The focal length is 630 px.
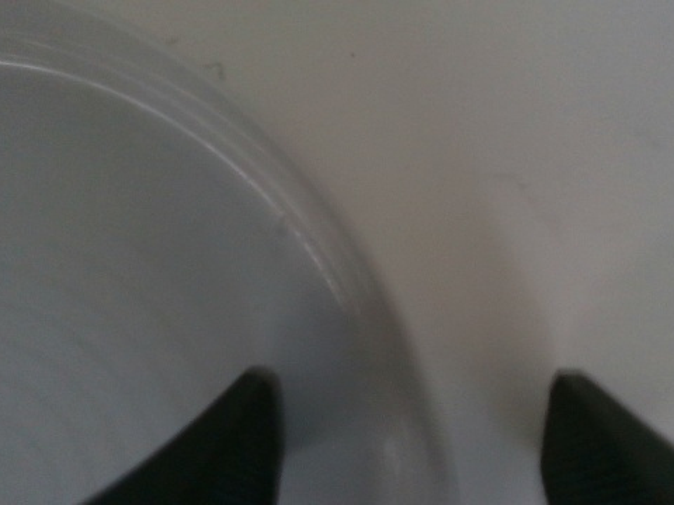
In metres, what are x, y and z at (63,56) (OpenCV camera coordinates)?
(-0.055, -0.040, 0.132)

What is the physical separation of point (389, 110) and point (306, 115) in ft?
0.06

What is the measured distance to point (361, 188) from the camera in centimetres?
12.8

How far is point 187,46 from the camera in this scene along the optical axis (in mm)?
130

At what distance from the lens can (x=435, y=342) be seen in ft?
0.42

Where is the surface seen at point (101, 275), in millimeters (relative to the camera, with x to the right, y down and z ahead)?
(-48, 5, 134)

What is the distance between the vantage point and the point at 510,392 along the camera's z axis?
12.7cm

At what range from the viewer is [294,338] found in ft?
0.43

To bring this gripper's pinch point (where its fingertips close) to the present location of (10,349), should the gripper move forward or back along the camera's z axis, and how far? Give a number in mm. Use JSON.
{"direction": "forward", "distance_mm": 19}

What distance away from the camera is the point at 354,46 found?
0.415ft

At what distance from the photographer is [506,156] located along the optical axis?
0.409 feet

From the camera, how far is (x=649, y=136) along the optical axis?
0.399 ft

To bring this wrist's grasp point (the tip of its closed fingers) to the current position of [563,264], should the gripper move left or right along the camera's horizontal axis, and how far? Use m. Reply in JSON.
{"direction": "right", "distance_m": 0.031}

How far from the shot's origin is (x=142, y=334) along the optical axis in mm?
133

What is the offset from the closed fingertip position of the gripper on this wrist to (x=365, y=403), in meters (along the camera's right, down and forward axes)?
(-0.008, -0.001, 0.011)

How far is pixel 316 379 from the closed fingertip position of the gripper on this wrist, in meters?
0.02

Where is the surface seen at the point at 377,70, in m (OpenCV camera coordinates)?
(0.008, -0.036, 0.126)

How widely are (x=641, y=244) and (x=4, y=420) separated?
136 mm

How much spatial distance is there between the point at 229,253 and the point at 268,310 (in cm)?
1.4

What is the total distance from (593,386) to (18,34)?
130 mm

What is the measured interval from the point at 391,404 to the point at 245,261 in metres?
0.04

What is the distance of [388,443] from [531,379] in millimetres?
32
